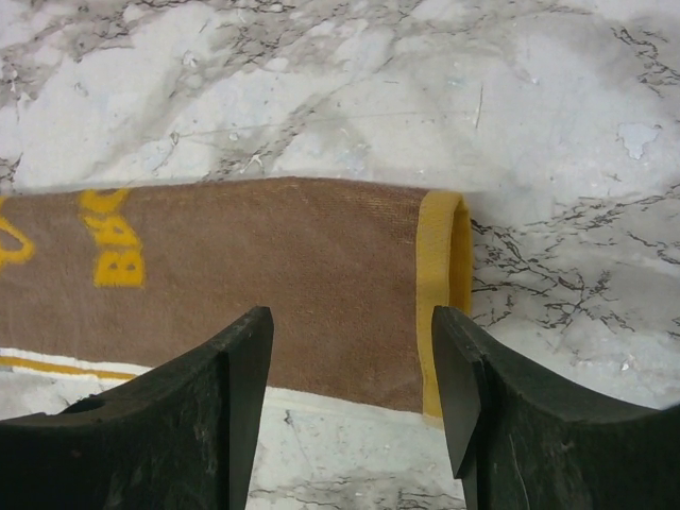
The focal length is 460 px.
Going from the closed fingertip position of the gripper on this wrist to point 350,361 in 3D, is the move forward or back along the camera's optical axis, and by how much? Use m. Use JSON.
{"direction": "forward", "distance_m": 0.089}

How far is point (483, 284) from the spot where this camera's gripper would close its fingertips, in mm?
96

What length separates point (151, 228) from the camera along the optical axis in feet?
0.912

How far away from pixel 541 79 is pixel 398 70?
0.067m

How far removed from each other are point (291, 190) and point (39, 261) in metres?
0.195

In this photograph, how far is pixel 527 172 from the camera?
206mm

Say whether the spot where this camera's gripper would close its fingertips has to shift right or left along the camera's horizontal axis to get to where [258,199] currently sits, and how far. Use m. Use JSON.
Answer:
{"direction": "left", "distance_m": 0.047}

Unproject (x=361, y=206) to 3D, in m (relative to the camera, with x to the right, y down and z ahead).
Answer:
(0.011, -0.023, 0.223)

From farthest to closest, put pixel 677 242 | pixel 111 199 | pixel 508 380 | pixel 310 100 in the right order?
pixel 111 199
pixel 310 100
pixel 677 242
pixel 508 380

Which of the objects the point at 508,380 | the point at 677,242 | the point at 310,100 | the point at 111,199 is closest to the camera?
the point at 508,380

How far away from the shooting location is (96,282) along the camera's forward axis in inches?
11.99

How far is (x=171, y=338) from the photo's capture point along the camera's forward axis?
0.288 metres

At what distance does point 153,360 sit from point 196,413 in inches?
9.24

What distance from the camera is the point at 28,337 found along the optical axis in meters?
0.338

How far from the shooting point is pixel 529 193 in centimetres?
20.7

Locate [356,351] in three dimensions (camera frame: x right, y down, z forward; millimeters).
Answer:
(9, 49, 235)

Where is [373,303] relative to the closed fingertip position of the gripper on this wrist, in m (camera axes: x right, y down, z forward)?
(0.012, 0.004, 0.078)

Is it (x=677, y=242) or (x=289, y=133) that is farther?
(x=289, y=133)

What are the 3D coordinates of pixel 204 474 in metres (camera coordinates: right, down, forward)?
(-0.025, 0.041, 0.088)

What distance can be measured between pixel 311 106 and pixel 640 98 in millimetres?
154

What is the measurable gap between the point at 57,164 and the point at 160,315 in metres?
0.129

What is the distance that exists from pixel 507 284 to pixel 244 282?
14.0 cm

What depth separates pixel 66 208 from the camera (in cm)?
29.5

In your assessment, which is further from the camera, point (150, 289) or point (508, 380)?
point (150, 289)

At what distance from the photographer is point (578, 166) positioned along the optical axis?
0.647ft

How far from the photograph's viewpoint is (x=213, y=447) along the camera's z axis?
9.3 cm

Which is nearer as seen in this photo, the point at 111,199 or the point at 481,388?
the point at 481,388
